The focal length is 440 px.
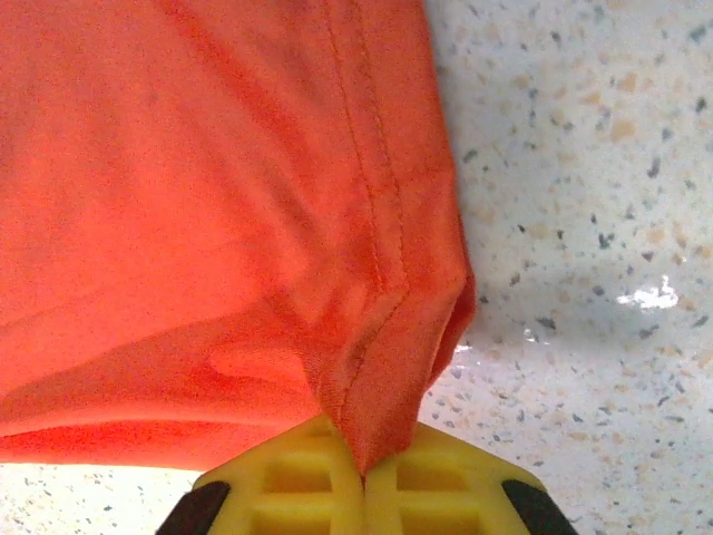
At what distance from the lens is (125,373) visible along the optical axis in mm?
143

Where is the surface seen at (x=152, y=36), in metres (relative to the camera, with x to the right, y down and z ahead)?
(-0.052, -0.059, 0.108)

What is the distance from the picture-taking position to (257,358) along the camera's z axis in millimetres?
121

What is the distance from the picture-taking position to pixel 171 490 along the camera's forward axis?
0.168 metres

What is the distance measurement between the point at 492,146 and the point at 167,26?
0.084m

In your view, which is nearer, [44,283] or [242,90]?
[242,90]

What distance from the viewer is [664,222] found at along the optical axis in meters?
0.089

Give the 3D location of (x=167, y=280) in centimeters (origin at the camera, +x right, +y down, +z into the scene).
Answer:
(-5.7, 0.2, 13.0)

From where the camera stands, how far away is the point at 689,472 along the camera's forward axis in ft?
0.345

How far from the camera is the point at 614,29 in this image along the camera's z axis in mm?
81

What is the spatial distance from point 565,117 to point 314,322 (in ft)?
0.248

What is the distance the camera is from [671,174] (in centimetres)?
8.6

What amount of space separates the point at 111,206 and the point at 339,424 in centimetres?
9.5

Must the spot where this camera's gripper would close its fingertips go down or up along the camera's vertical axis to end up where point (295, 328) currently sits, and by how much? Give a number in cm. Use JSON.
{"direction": "up", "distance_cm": 1.9}

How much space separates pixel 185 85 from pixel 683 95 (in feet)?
0.360

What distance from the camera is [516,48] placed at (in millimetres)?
86

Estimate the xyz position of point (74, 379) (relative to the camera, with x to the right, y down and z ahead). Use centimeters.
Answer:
(-10.1, 3.8, 15.3)

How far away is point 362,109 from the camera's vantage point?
98 millimetres

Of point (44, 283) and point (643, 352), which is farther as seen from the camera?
point (44, 283)

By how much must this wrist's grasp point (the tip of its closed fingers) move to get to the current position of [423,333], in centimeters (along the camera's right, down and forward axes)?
(1.3, -2.1, 0.1)

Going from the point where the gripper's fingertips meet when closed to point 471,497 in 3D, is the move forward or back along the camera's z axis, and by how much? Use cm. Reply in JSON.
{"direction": "back", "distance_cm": 3.4}

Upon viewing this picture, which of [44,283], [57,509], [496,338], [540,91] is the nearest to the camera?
[540,91]

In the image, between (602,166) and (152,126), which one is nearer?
(602,166)

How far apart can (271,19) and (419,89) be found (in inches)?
1.49

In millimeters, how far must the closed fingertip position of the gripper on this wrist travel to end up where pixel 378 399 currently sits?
13

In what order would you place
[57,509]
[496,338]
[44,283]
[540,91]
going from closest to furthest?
[540,91]
[496,338]
[44,283]
[57,509]

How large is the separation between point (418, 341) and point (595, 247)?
44 mm
